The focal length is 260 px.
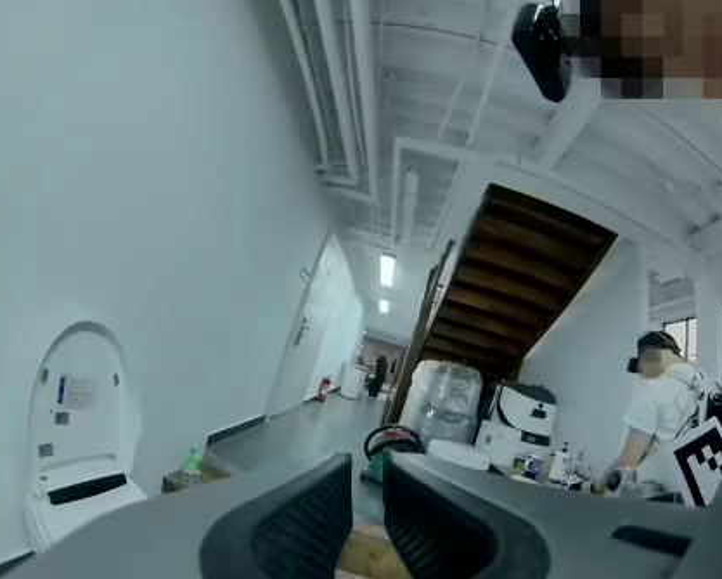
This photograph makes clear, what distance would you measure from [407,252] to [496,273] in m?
1.18

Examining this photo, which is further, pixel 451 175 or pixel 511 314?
pixel 511 314

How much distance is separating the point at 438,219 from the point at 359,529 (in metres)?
2.62

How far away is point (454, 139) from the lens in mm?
1774

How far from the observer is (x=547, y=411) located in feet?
6.41

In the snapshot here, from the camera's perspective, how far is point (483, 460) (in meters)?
1.58

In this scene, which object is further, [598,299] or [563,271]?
[563,271]

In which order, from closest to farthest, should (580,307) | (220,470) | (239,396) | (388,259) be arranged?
(220,470) → (239,396) → (580,307) → (388,259)

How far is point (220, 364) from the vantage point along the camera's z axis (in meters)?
1.51

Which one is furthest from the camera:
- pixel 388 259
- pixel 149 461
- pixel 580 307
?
pixel 388 259

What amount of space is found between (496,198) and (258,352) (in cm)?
227.8

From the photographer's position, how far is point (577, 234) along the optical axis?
196.3 centimetres

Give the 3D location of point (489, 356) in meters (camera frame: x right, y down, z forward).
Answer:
(1.684, 0.842, 3.164)

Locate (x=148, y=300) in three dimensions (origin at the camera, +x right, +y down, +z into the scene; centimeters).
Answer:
(-87.7, 2.0, 92.5)

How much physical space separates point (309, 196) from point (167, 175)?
1.36 metres

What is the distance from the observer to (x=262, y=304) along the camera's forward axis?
1873 millimetres

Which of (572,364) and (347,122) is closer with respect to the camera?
(347,122)

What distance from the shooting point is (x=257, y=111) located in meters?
1.26

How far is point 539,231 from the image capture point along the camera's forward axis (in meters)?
2.17

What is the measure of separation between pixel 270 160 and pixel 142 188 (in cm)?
87.2

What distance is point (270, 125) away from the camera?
4.634 ft

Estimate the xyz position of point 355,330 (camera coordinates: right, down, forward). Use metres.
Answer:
(-0.078, 0.596, 3.834)

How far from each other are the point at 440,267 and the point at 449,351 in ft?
3.53
